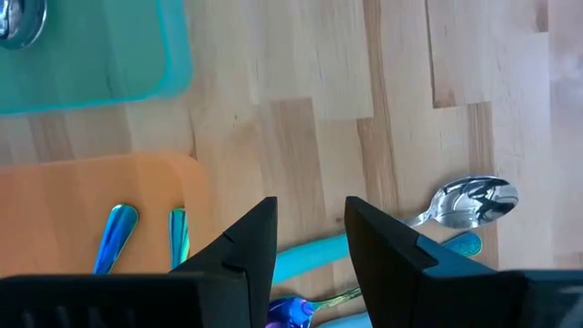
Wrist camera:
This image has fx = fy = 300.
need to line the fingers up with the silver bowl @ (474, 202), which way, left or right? Right.
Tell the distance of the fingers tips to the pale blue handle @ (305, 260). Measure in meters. About 0.122 metres.
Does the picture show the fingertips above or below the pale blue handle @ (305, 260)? Above.
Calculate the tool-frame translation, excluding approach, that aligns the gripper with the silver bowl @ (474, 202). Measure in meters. 0.120 metres right and 0.045 metres down.
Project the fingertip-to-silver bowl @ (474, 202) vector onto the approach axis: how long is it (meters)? About 0.092 metres.
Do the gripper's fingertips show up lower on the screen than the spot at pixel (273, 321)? No.
